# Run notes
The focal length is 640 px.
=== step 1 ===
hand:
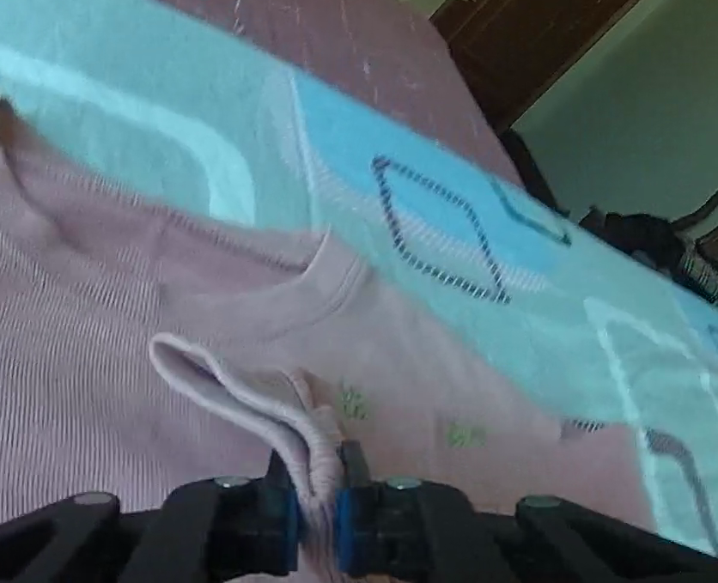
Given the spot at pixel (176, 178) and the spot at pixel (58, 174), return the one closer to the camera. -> The spot at pixel (58, 174).
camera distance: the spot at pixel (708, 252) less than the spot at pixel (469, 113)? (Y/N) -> N.
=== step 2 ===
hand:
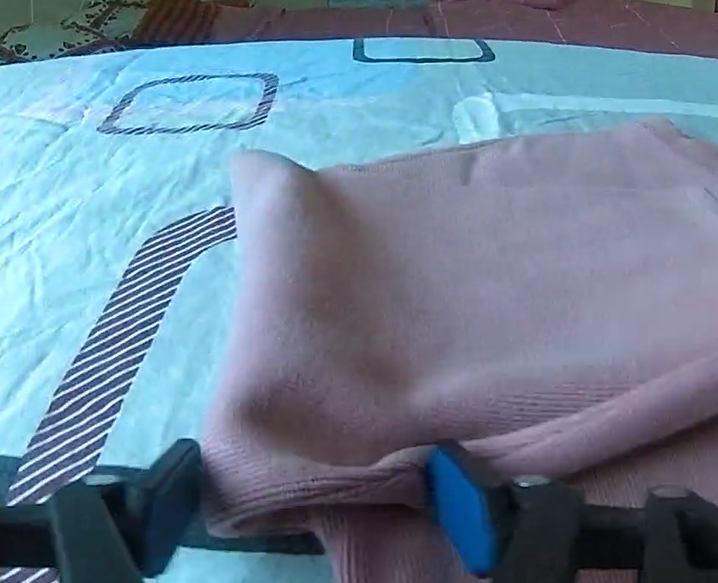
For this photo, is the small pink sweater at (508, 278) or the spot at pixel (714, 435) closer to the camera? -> The spot at pixel (714, 435).
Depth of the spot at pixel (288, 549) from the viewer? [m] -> 0.145 meters.
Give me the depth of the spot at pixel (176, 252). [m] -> 0.257 meters.
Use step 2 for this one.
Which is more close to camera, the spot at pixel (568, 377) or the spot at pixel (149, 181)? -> The spot at pixel (568, 377).
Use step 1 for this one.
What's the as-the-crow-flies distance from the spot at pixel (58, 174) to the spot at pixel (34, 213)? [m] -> 0.028 meters.
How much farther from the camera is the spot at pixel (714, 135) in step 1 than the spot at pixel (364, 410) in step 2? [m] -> 2.432 meters.
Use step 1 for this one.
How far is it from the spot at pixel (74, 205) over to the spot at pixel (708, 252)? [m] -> 2.606 meters.
